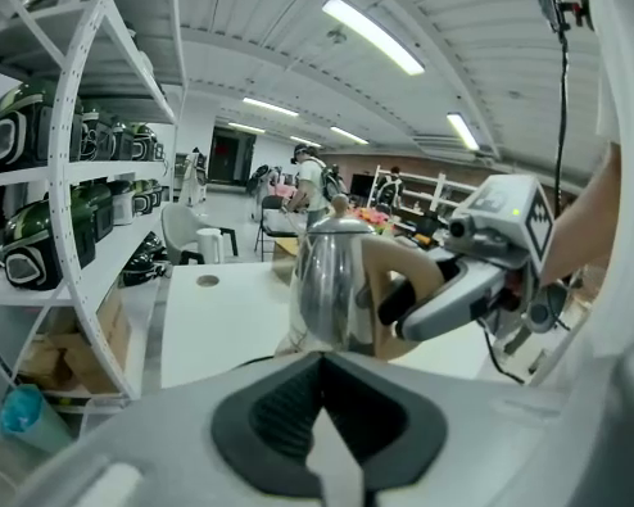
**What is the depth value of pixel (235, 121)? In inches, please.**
approx. 188.1 in

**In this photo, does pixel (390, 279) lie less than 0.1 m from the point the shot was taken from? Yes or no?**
no

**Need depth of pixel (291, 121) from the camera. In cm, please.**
approx. 498.2 cm

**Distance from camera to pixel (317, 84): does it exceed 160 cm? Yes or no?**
yes

